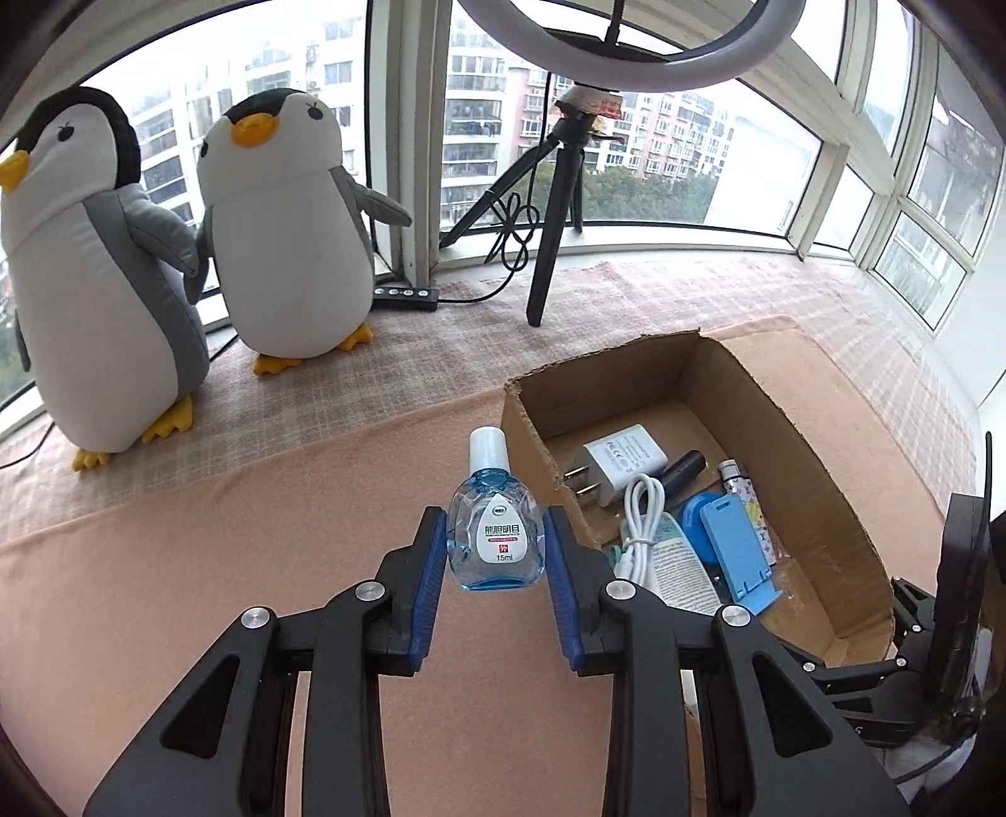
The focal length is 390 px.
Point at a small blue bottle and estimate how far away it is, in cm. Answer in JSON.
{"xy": [494, 523], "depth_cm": 10.7}
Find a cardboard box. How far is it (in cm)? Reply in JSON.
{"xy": [683, 384], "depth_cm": 26.2}
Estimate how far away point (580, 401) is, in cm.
22.7
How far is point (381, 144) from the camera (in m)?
0.25
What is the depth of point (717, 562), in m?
0.18
